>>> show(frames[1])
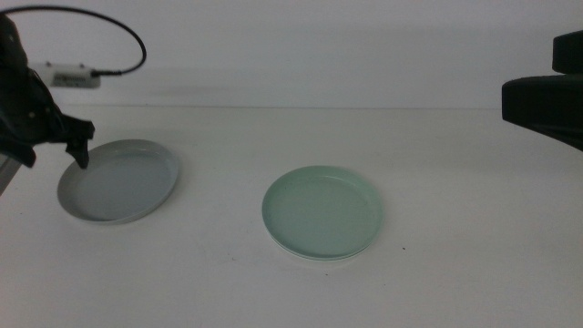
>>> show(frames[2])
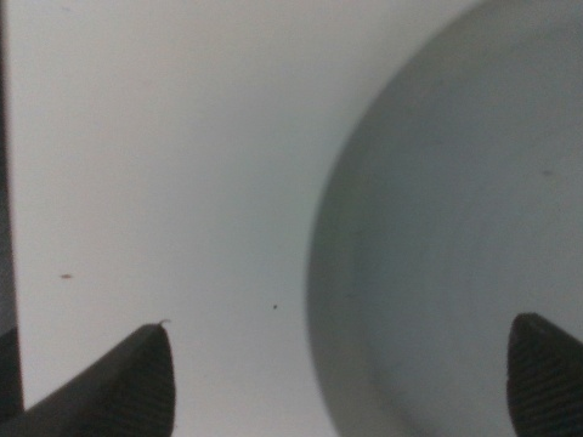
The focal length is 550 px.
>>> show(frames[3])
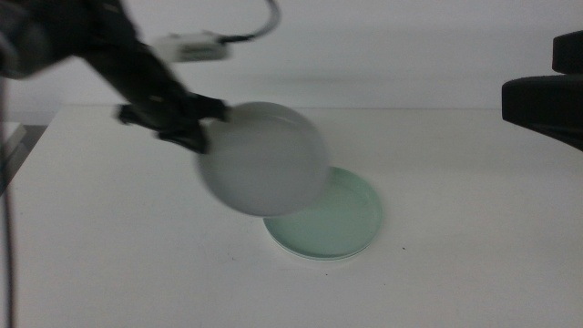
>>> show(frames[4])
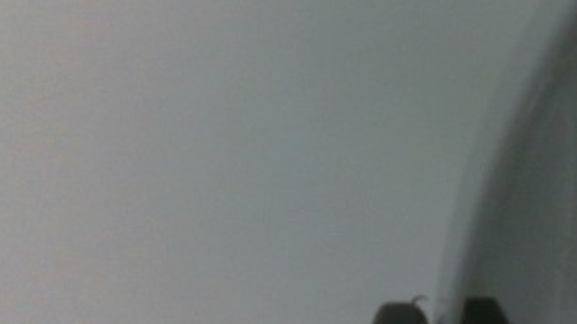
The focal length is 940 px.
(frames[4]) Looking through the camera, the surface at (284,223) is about 23.7 centimetres away.
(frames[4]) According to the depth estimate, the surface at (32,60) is 22.7 centimetres from the camera.
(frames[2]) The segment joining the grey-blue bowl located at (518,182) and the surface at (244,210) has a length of 8.4 centimetres.
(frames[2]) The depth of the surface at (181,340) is 18.4 centimetres.
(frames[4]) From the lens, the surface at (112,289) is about 23.3 centimetres away.
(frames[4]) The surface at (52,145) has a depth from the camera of 22.9 centimetres.
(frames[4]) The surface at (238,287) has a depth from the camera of 23.7 centimetres.
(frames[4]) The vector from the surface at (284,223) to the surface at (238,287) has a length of 1.9 centimetres.
